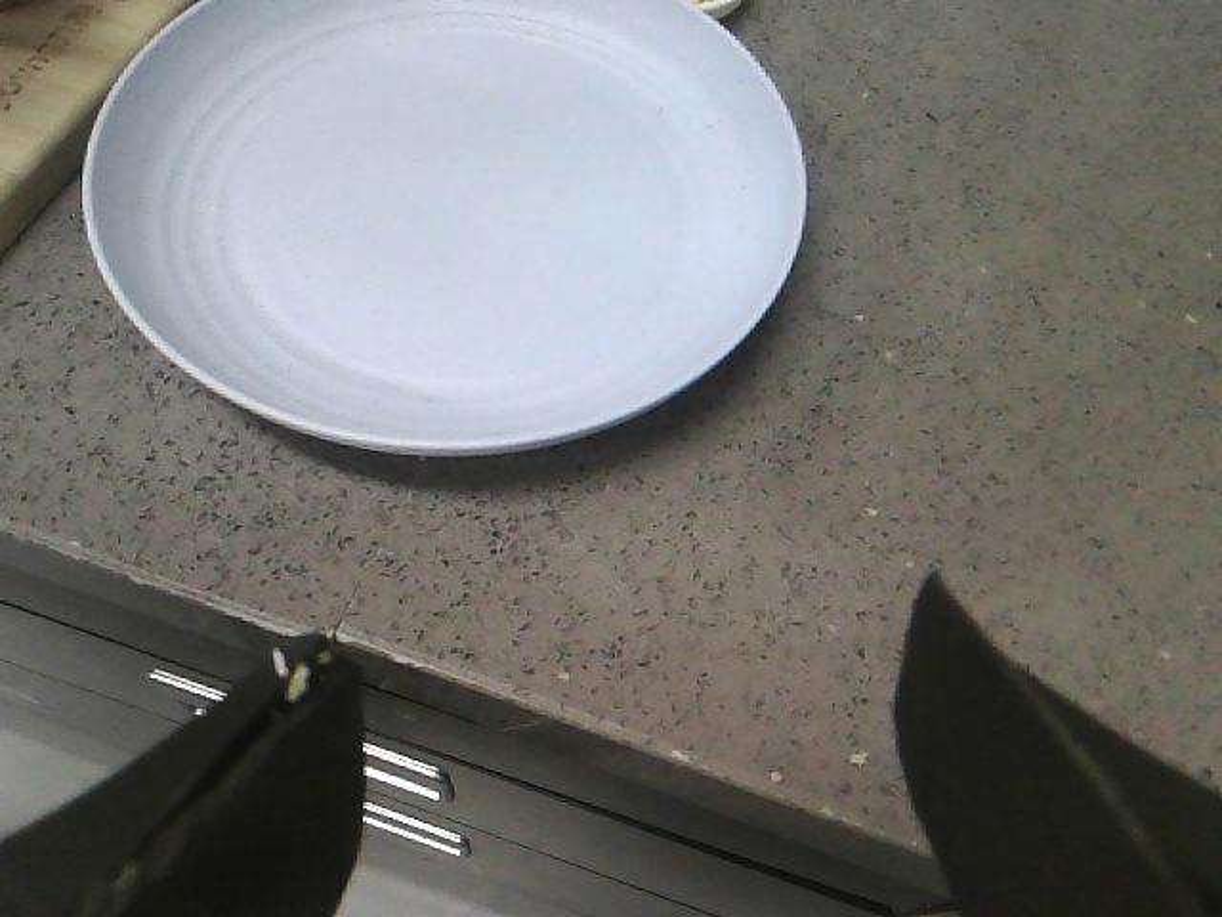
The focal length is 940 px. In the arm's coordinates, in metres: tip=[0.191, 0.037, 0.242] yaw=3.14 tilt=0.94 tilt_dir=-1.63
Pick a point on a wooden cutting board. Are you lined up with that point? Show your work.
Wooden cutting board: at (65, 48)
Spot straight below the gripper: (586, 872)
Error right in the image ≈ -0.185 m
Error up in the image ≈ 0.263 m
Image right, in the arm's axes = (cos(yaw), sin(yaw)) = (cos(3.14), sin(3.14)) = (-1.000, 0.002)
Image up, in the arm's axes = (-sin(yaw), cos(yaw)) = (-0.002, -1.000)
Move = error right × image right + error up × image up = -0.185 × (-1.000, 0.002) + 0.263 × (-0.002, -1.000) = (0.184, -0.263) m
New position = tip + move = (0.191, 0.037) + (0.184, -0.263) = (0.375, -0.226) m
Length of the move = √(0.184² + (-0.263)²) = 0.321 m
Lined up (within 0.02 m)? 0.321 ≥ 0.02, so no
